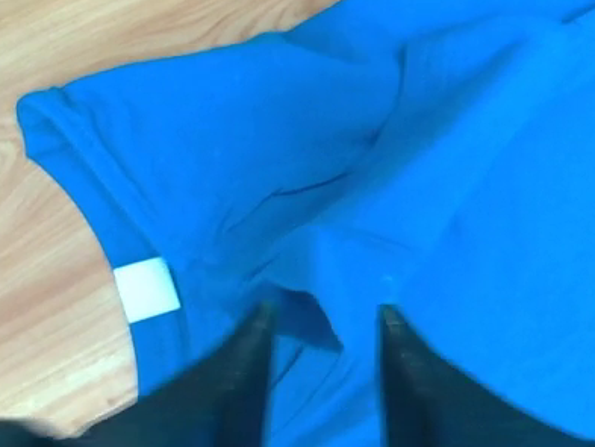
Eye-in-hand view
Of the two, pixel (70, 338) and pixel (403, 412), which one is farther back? pixel (70, 338)
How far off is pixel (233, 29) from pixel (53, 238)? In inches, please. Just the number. 5.2
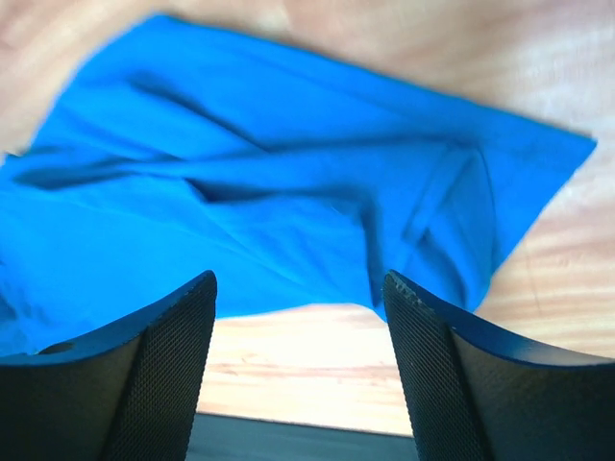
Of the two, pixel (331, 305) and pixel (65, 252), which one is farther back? pixel (65, 252)
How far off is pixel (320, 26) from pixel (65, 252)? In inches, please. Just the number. 11.0
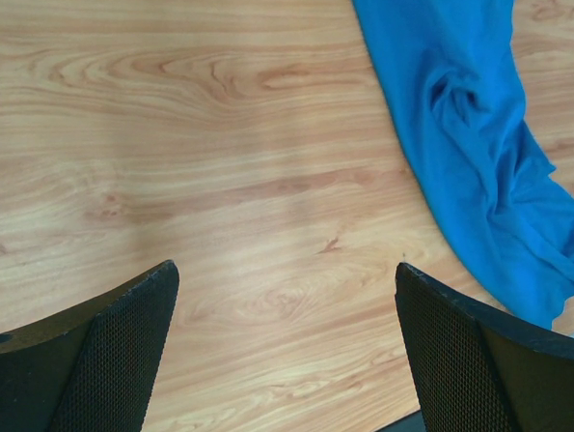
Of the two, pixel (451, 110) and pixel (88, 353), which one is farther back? pixel (451, 110)
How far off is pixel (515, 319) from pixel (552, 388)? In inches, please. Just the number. 1.3
